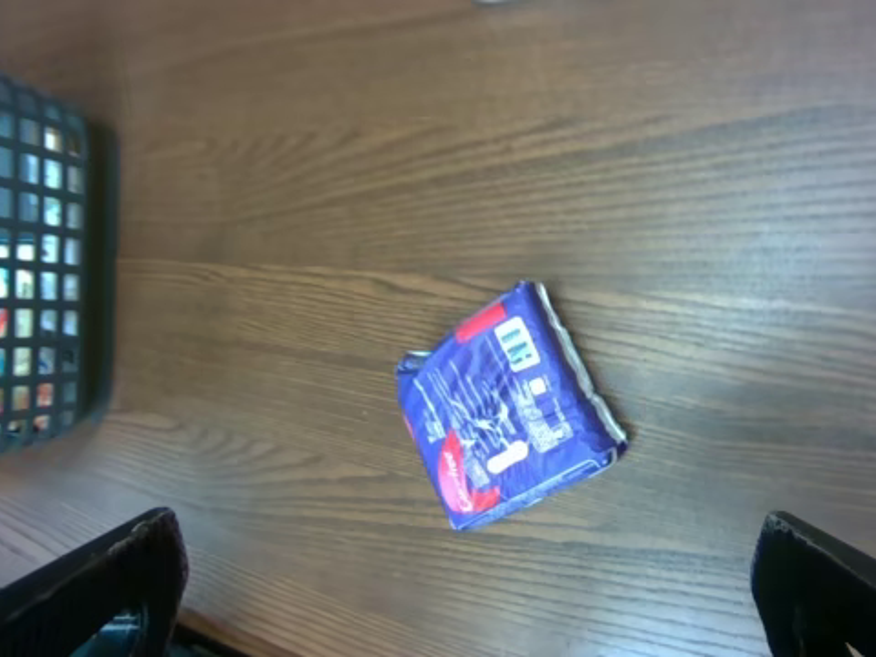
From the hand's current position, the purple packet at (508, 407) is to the right.
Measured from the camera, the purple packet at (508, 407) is thirty-eight centimetres away.
